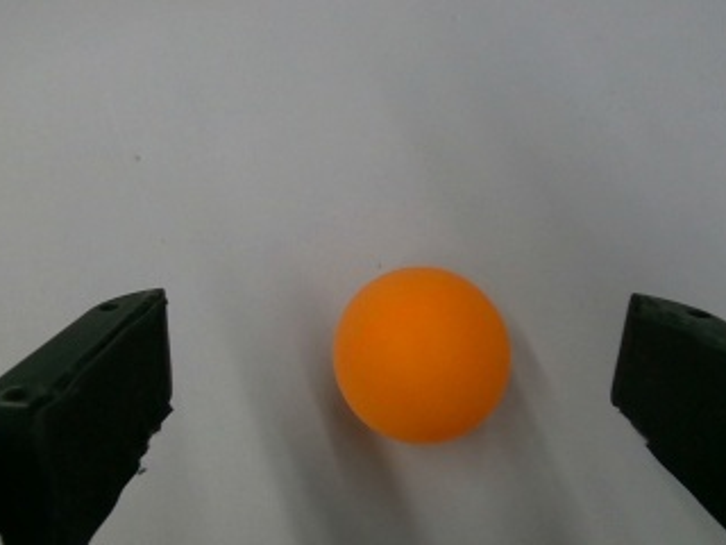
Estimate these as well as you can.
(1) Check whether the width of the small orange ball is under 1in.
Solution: no
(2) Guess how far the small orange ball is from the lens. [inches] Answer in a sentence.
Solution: The distance between the lens and the small orange ball is 4.0in.
